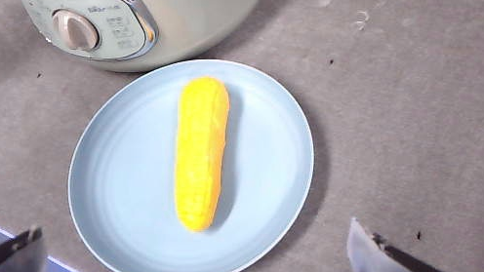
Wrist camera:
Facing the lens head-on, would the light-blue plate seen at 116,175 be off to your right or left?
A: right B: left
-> A
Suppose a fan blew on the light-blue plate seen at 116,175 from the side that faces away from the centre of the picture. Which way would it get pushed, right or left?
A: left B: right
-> B
